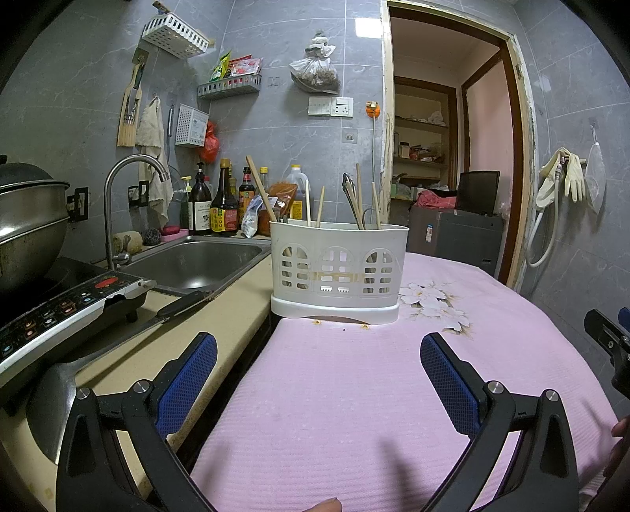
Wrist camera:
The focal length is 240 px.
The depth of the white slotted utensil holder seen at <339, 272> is 11.8 inches.
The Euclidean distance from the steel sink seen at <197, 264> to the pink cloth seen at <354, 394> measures 26.9 inches.
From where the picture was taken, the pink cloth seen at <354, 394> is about 7.5 inches away.
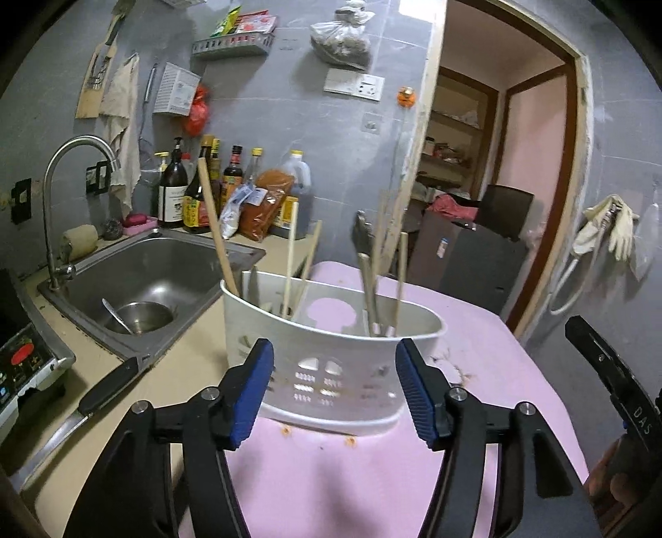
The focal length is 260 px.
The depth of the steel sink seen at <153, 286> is 21.5 inches.
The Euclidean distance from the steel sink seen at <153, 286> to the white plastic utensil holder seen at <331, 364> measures 23.4 inches.
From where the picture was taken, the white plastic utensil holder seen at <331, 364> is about 7.0 inches away.
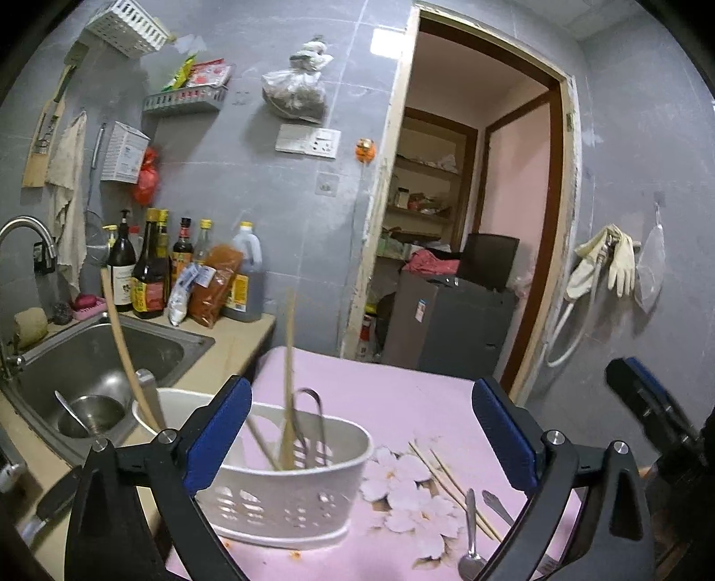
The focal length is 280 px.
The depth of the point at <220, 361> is 18.0 inches.
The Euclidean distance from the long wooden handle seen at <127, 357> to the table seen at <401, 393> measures 17.1 inches.
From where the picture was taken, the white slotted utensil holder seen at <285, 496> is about 5.7 inches away.
